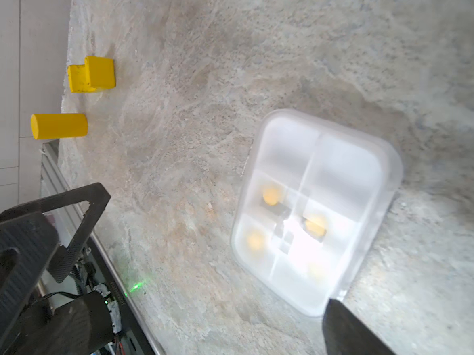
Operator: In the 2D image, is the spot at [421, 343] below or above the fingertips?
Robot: Below.
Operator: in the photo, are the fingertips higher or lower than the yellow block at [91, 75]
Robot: Lower.
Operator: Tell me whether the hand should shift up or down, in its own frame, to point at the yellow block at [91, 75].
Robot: Up.
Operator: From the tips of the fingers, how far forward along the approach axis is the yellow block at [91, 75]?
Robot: About 23.5 centimetres.
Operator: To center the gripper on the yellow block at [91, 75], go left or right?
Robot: Left.
